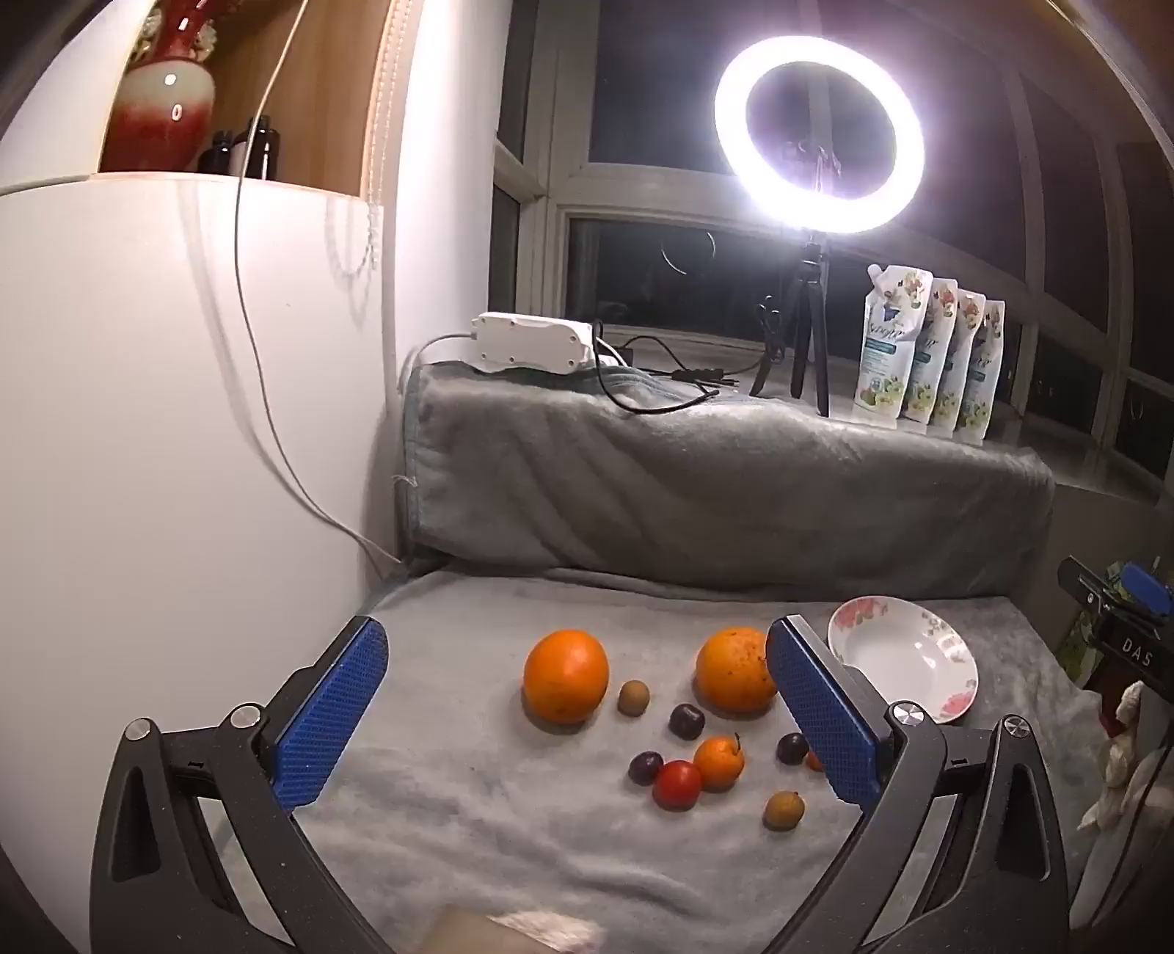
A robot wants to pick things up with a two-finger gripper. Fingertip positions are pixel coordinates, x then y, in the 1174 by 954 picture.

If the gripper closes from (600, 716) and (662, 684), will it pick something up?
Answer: No

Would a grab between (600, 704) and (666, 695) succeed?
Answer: No

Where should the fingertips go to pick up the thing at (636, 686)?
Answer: [[633, 675], [634, 727]]

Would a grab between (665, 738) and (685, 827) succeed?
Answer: Yes

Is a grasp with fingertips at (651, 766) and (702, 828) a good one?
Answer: No

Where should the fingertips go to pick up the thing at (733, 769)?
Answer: [[621, 780], [746, 773]]

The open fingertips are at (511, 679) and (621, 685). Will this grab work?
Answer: Yes

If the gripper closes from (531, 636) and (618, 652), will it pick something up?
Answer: No

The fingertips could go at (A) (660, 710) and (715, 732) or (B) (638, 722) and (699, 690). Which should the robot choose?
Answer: A

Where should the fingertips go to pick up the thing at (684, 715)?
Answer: [[663, 750], [701, 697]]

